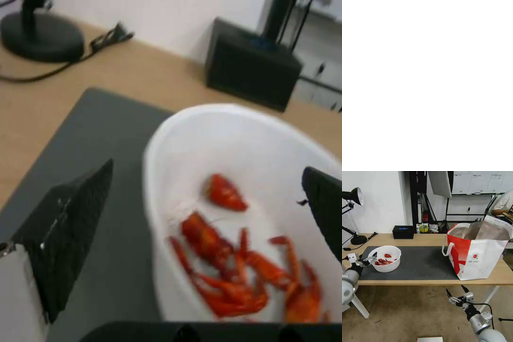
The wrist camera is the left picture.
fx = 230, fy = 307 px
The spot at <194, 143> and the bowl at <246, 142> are 0.070 metres apart.
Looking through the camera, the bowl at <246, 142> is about 0.283 metres away.
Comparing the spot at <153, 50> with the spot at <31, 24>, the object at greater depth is the spot at <153, 50>.
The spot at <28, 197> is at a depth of 0.270 metres.
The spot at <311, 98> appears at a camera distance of 2.822 metres.
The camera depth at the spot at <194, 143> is 0.267 metres.
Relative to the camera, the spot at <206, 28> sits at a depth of 0.603 metres.
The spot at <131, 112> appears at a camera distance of 0.414 metres.
